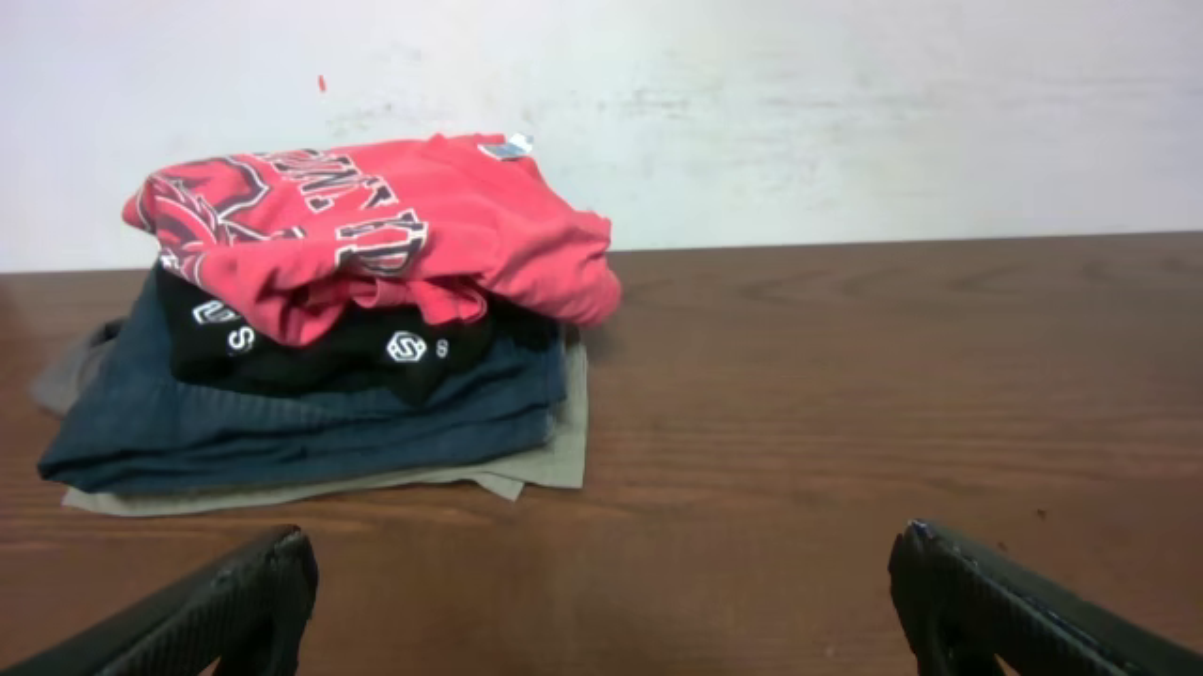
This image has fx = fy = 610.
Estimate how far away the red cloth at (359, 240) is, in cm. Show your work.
Real span ≈ 24.6 cm
Endpoints: (161, 255), (607, 223)
Span in pixels = √((607 - 161)² + (255 - 223)²) = 447 px
Depth = focal length · real span / span in pixels = 610 · 24.6 / 447 = 33.6 cm
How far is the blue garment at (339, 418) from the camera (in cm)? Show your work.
Real span ≈ 20.9 cm
Endpoints: (96, 379), (523, 448)
Span in pixels = √((523 - 96)² + (448 - 379)²) = 433 px
Depth = focal length · real span / span in pixels = 610 · 20.9 / 433 = 29.4 cm
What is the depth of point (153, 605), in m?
0.065
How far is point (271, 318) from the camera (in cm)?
28.1
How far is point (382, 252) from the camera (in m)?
0.289
